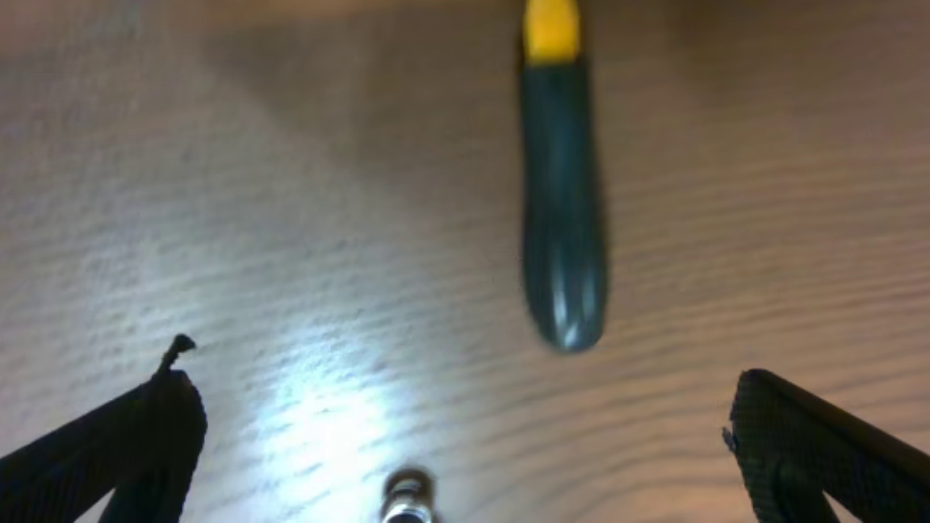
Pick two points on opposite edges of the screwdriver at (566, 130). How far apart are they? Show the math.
Actual span ≈ 1.7 cm
Opposite edges: (522, 131), (592, 130)
Span in pixels = √((592 − 522)² + (131 − 130)²) = 70 px
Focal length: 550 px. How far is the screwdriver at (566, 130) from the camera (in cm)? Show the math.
Distance = focal length × actual span / span in pixels = 550 × 1.7 / 70 = 13.4 cm
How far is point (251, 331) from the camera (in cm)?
15.3
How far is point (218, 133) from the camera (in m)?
0.137
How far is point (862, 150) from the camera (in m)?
0.155
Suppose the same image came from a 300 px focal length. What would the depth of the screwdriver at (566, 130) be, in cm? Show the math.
Distance = focal length × actual span / span in pixels = 300 × 1.7 / 70 = 7.3 cm
